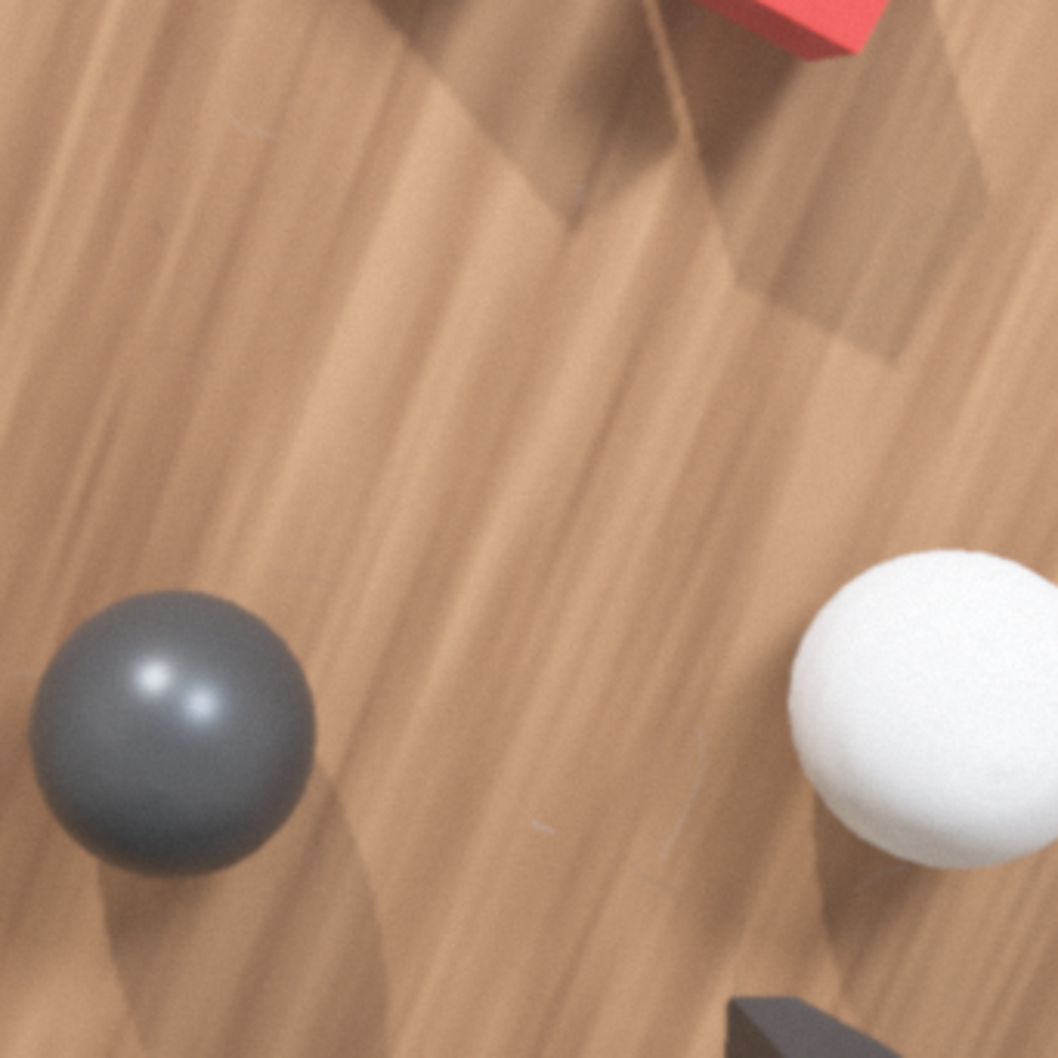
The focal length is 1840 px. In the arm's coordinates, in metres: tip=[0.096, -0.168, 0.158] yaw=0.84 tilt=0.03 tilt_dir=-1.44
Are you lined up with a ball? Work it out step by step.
Ball: at (171, 734)
Spot straight below the gripper: (249, 800)
Error right in the image ≈ -0.010 m
Error up in the image ≈ 0.010 m
Image right, in the arm's axes = (cos(yaw), sin(yaw)) = (cos(0.84), sin(0.84)) = (0.667, 0.745)
Image up, in the arm's axes = (-sin(yaw), cos(yaw)) = (-0.745, 0.667)
Move = error right * image right + error up * image up = -0.010 * (0.667, 0.745) + 0.010 * (-0.745, 0.667) = (-0.014, -0.001) m
New position = tip + move = (0.096, -0.168) + (-0.014, -0.001) = (0.082, -0.169) m
Distance to move = sqrt((-0.014)^2 + (-0.001)^2) = 0.014 m
Lined up (within 0.02 m)? 0.014 < 0.02, so yes
